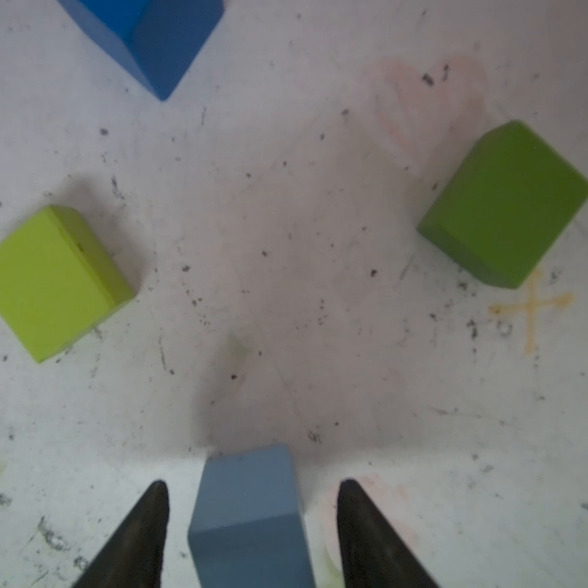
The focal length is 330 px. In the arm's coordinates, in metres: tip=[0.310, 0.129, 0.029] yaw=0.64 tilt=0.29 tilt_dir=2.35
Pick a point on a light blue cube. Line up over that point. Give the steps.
Light blue cube: at (248, 529)
Going straight down, the gripper lands at: (249, 501)
Offset right in the image ≈ 0.000 m
Offset up in the image ≈ -0.001 m
Image right, in the arm's axes = (cos(yaw), sin(yaw)) = (cos(0.64), sin(0.64)) = (0.802, 0.597)
Image up, in the arm's axes = (-sin(yaw), cos(yaw)) = (-0.597, 0.802)
Move = offset right * image right + offset up * image up = 0.000 * (0.802, 0.597) + (-0.001) * (-0.597, 0.802) = (0.001, -0.001) m
New position = tip + move = (0.310, 0.129) + (0.001, -0.001) = (0.311, 0.128) m
Length of the move = sqrt(0.001^2 + (-0.001)^2) = 0.001 m
Lined up before moving (within 0.02 m)? 0.001 < 0.02, so yes
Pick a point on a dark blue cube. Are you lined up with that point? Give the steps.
Dark blue cube: at (153, 35)
Going straight down, the gripper lands at: (249, 501)
Offset right in the image ≈ -0.021 m
Offset up in the image ≈ 0.109 m
Image right, in the arm's axes = (cos(yaw), sin(yaw)) = (cos(0.64), sin(0.64)) = (0.802, 0.597)
Image up, in the arm's axes = (-sin(yaw), cos(yaw)) = (-0.597, 0.802)
Move = offset right * image right + offset up * image up = -0.021 * (0.802, 0.597) + 0.109 * (-0.597, 0.802) = (-0.082, 0.075) m
New position = tip + move = (0.310, 0.129) + (-0.082, 0.075) = (0.228, 0.204) m
Length of the move = sqrt((-0.082)^2 + 0.075^2) = 0.111 m
Lined up (within 0.02 m)? 0.111 >= 0.02, so no
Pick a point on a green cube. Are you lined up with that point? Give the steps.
Green cube: at (52, 282)
Going straight down, the gripper lands at: (249, 501)
Offset right in the image ≈ -0.053 m
Offset up in the image ≈ 0.057 m
Image right, in the arm's axes = (cos(yaw), sin(yaw)) = (cos(0.64), sin(0.64)) = (0.802, 0.597)
Image up, in the arm's axes = (-sin(yaw), cos(yaw)) = (-0.597, 0.802)
Move = offset right * image right + offset up * image up = -0.053 * (0.802, 0.597) + 0.057 * (-0.597, 0.802) = (-0.077, 0.014) m
New position = tip + move = (0.310, 0.129) + (-0.077, 0.014) = (0.233, 0.143) m
Length of the move = sqrt((-0.077)^2 + 0.014^2) = 0.078 m
Lined up (within 0.02 m)? 0.078 >= 0.02, so no
